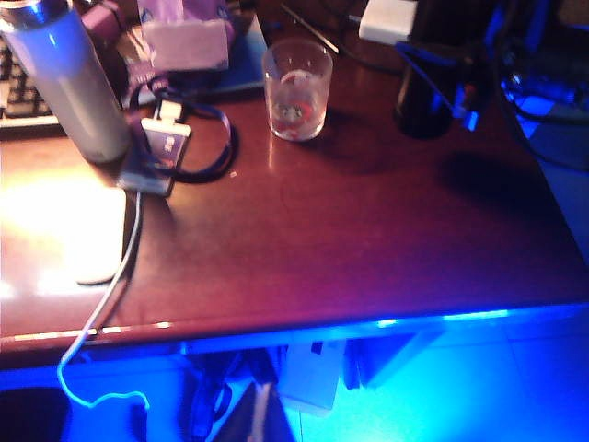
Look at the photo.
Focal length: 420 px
Query: How long is it, the cup?
a. 290 mm
b. 118 mm
c. 185 mm
Result: b.
Query: How wide is the cup where the fingers would close on it?
a. 39 mm
b. 72 mm
c. 21 mm
d. 132 mm
Result: b.
Query: What's the spatial distance between the white bottle at (69,88) and the cup at (296,88)?
a. 156 mm
b. 109 mm
c. 76 mm
d. 224 mm
Result: d.
